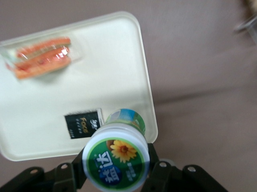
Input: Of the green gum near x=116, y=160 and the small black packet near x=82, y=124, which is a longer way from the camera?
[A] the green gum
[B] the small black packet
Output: [B] the small black packet
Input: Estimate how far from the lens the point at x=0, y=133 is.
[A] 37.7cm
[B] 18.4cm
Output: [A] 37.7cm
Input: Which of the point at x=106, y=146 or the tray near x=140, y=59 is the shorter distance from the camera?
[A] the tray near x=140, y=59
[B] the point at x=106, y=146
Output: [B] the point at x=106, y=146
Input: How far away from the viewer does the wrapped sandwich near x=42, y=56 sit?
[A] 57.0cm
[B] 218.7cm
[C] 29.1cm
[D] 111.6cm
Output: [C] 29.1cm
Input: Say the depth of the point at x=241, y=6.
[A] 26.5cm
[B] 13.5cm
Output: [A] 26.5cm
